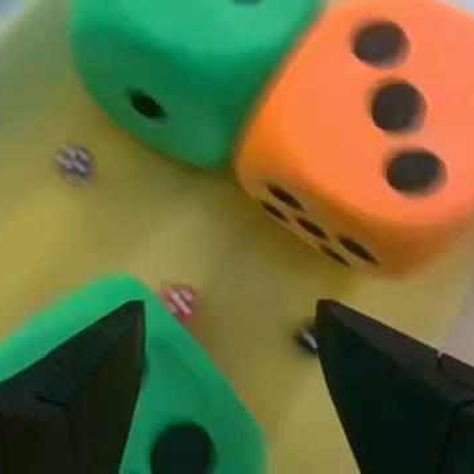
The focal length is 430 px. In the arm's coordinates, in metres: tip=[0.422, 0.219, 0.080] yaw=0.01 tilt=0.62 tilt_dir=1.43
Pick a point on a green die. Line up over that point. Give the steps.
Green die: at (182, 382)
Going straight down, the gripper lands at: (197, 334)
Offset right in the picture ≈ -0.013 m
Offset up in the picture ≈ -0.017 m
Picture right, in the arm's axes = (cos(yaw), sin(yaw)) = (cos(0.01), sin(0.01)) = (1.000, 0.010)
Picture up, in the arm's axes = (-sin(yaw), cos(yaw)) = (-0.010, 1.000)
Move = offset right × picture right + offset up × picture up = -0.013 × (1.000, 0.010) + (-0.017) × (-0.010, 1.000) = (-0.013, -0.017) m
New position = tip + move = (0.422, 0.219) + (-0.013, -0.017) = (0.409, 0.202) m
Distance to move = √((-0.013)² + (-0.017)²) = 0.021 m
Lined up before the move (within 0.02 m)? 0.021 ≥ 0.02, so no
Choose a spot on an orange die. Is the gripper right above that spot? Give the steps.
Orange die: at (390, 125)
Going straight down, the gripper lands at: (197, 334)
Offset right in the picture ≈ 0.053 m
Offset up in the picture ≈ 0.060 m
Picture right, in the arm's axes = (cos(yaw), sin(yaw)) = (cos(0.01), sin(0.01)) = (1.000, 0.010)
Picture up, in the arm's axes = (-sin(yaw), cos(yaw)) = (-0.010, 1.000)
Move = offset right × picture right + offset up × picture up = 0.053 × (1.000, 0.010) + 0.060 × (-0.010, 1.000) = (0.052, 0.061) m
New position = tip + move = (0.422, 0.219) + (0.052, 0.061) = (0.474, 0.280) m
Distance to move = √(0.052² + 0.061²) = 0.080 m
Lined up (within 0.02 m)? 0.080 ≥ 0.02, so no
